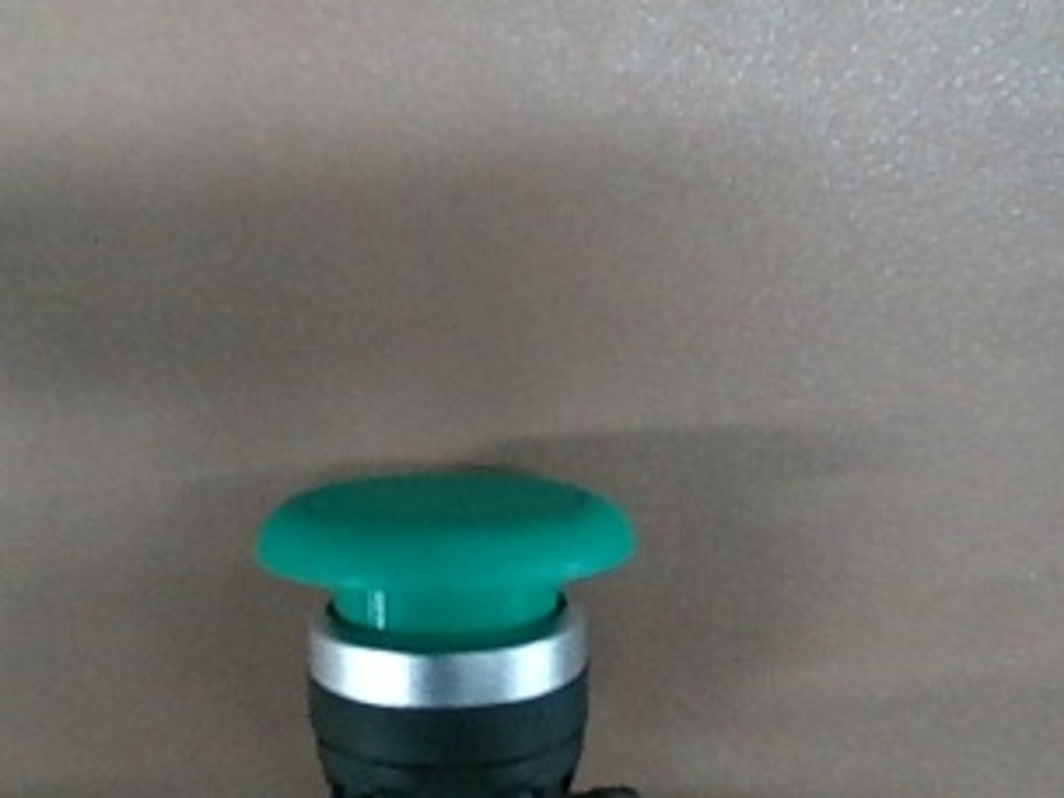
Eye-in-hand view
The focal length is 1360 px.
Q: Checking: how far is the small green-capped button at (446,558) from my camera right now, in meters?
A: 0.13 meters
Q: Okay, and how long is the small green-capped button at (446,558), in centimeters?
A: 4 centimeters
